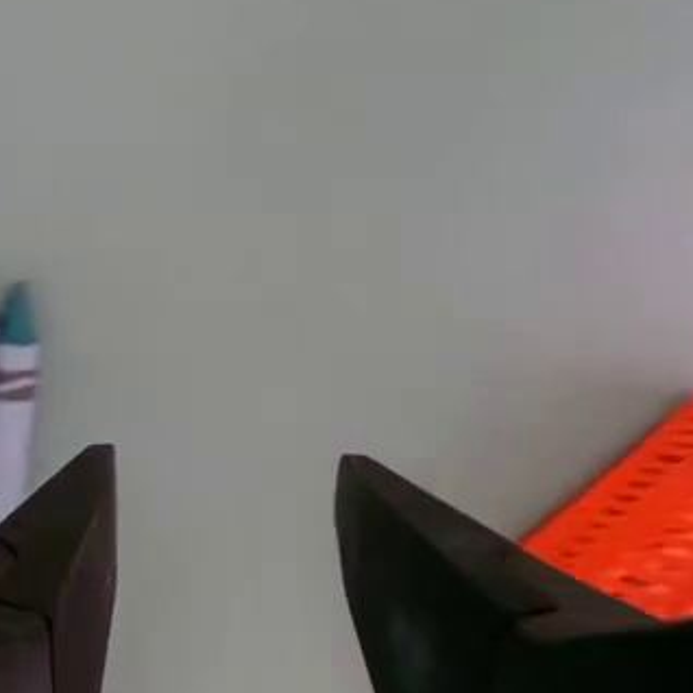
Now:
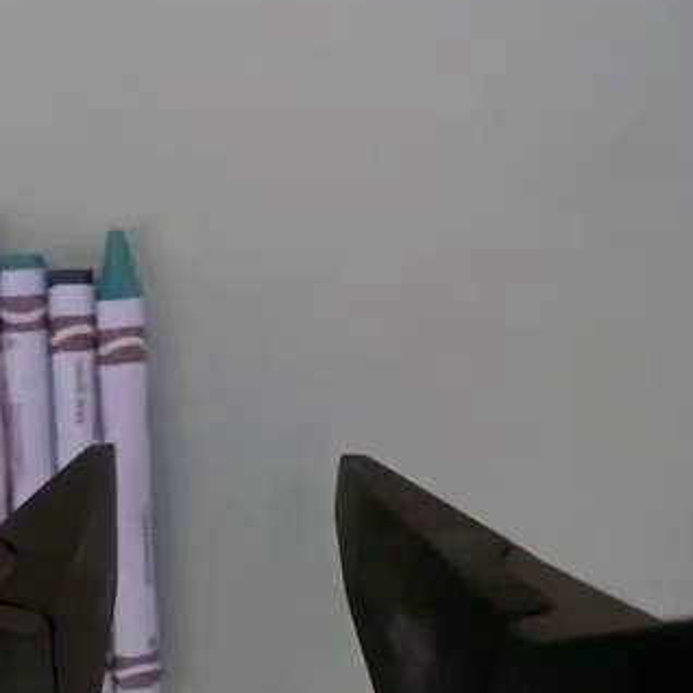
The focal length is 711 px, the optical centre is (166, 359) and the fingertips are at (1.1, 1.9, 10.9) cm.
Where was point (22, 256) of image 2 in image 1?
out of view
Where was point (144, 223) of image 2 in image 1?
[45, 277]
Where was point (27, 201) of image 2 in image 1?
out of view
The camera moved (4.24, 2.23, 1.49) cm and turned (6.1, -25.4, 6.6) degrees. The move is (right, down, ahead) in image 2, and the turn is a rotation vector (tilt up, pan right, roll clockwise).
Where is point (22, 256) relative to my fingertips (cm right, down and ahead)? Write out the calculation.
Same point in image 1: out of view, so can't triangulate
Estimated depth: about 12.5 cm
Right of the camera = (x - centre x) * depth / focal length = (22 - 166) * 12.5 / 711 = -2.5 cm
Down from the camera = (y - centre y) * depth / focal length = (256 - 359) * 12.5 / 711 = -1.8 cm
Offset = (right, down, depth) - fingertips = (-2.5, -1.8, 12.5) - (1.1, 1.9, 10.9) = (-3.6, -3.7, 1.6) cm
Between the fingers? no
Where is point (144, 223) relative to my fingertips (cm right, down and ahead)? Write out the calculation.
Same point in image 1: (45, 277)
Lens distortion: small
With the camera's turn undone = (45, 277) rotated by (-6.1, 25.4, -6.6) degrees = (361, 349)
Shift in x = 361 - 144 = 217 px
Pixels from centre = 361 - 166 = 195 px
Depth = (focal length * move right - pixels from centre * move ahead) / shift = (711 * 4.24 - 195 * 1.49) / 217 = (3014.64 - 290.55) / 217 = 2724.09 / 217 = 12.6 cm
Right of the camera = (x - centre x) * depth / focal length = (144 - 166) * 12.6 / 711 = -0.4 cm
Down from the camera = (y - centre y) * depth / focal length = (223 - 359) * 12.6 / 711 = -2.4 cm
Offset = (right, down, depth) - fingertips = (-0.4, -2.4, 12.6) - (1.1, 1.9, 10.9) = (-1.5, -4.3, 1.7) cm
Between the fingers? no
